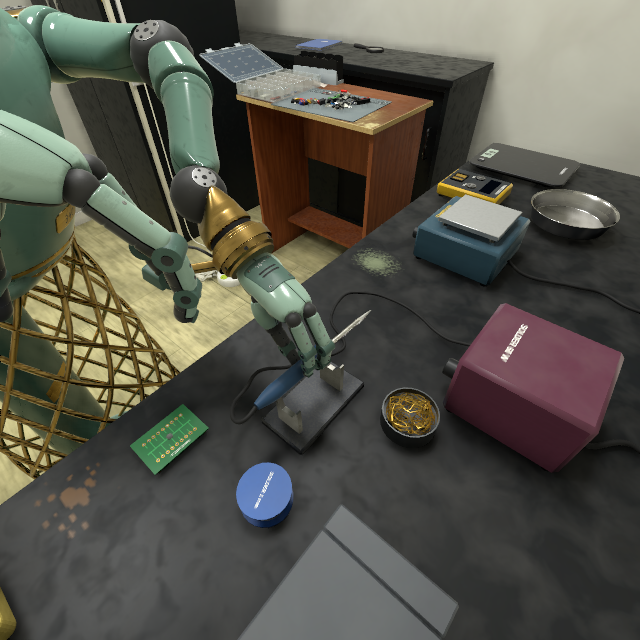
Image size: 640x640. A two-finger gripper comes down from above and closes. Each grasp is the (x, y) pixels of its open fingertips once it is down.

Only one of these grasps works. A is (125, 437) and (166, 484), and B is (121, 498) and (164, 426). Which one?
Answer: A

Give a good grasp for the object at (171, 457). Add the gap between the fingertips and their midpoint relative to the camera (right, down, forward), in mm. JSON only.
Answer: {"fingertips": [[137, 466], [203, 415]], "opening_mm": 84, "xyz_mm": [-168, 136, 423]}

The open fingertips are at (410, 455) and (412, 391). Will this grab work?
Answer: Yes

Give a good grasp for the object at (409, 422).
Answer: [[377, 403], [436, 445]]

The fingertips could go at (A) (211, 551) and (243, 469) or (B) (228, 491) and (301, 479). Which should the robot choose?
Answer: B

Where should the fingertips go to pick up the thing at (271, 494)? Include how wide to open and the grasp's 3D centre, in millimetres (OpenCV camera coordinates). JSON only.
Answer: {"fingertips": [[229, 513], [301, 482]], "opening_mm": 75, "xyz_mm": [-54, 178, 374]}

